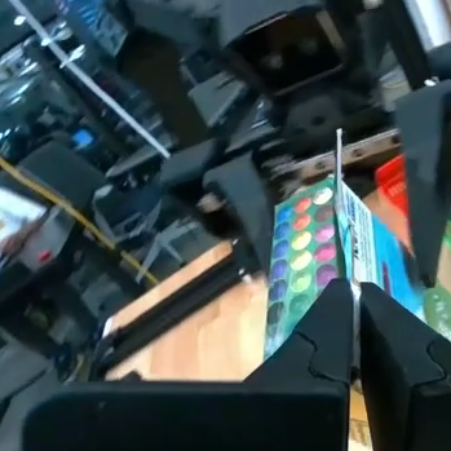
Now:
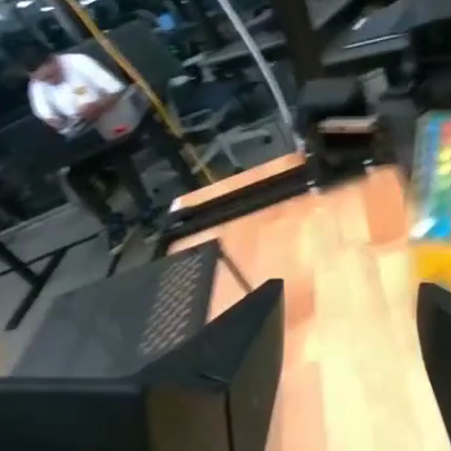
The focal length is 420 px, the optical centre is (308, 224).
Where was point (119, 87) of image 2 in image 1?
[40, 212]
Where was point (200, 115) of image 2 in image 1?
[134, 220]
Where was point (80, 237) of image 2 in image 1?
[24, 380]
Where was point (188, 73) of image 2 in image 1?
[112, 182]
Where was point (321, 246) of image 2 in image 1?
[263, 339]
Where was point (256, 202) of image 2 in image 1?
[190, 305]
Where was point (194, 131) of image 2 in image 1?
[129, 237]
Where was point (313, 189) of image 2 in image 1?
[246, 277]
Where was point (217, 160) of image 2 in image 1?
[161, 260]
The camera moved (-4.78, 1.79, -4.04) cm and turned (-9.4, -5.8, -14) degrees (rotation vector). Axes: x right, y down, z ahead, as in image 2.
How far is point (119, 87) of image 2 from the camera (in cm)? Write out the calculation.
In image 1: (40, 212)
Lens distortion: small
Without the rotation = (40, 212) rotated by (9.4, 5.8, 14) degrees = (108, 87)
Disparity in x = 108 - 119 = -11 px
Pixels from centre = 108 - 308 = -200 px
Depth = (focal length × move right - pixels from centre × move ahead) / disparity = (420 × (-4.78) - (-200) × (-4.04)) / (-11) = (-2007.6 - 808) / (-11) = -2815.6 / (-11) = 256.0 cm
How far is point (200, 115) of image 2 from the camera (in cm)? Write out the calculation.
In image 1: (134, 220)
Lens distortion: small
Without the rotation = (134, 220) rotated by (9.4, 5.8, 14) degrees = (193, 116)
Disparity in x = 193 - 200 = -7 px, too small to triangulate
Depth ≈ 279.4 cm
